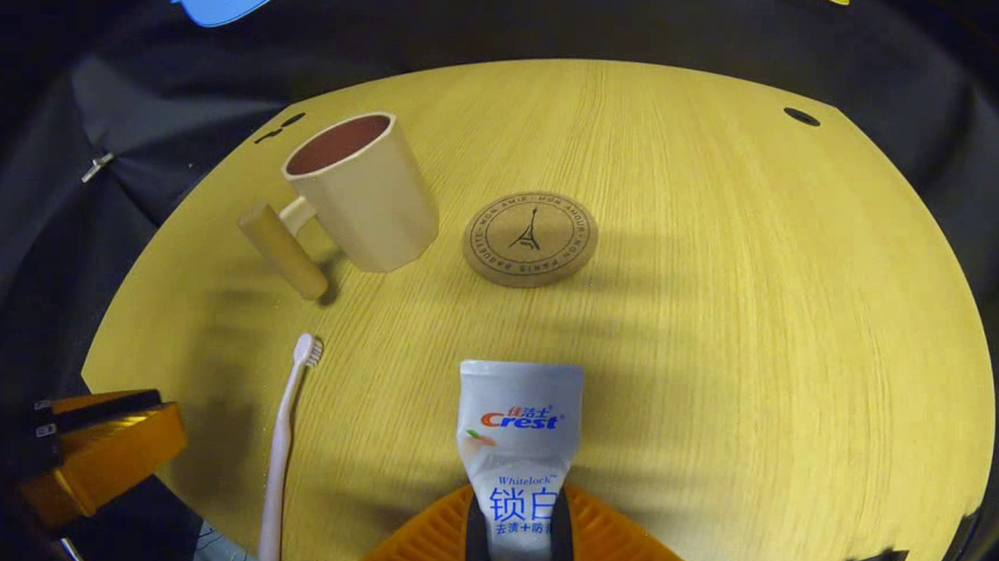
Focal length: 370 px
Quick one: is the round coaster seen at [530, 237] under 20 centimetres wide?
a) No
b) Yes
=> b
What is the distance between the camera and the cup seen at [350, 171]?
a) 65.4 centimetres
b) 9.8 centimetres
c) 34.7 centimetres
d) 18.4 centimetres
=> d
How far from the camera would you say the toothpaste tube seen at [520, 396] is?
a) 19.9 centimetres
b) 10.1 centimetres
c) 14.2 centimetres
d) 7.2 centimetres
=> c
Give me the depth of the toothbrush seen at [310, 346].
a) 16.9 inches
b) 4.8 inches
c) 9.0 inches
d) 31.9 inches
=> c
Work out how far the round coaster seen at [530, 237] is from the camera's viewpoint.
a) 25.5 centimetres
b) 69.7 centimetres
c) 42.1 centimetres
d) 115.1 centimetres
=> a
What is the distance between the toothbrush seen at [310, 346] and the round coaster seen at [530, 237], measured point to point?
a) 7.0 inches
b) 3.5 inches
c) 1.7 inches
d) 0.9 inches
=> a
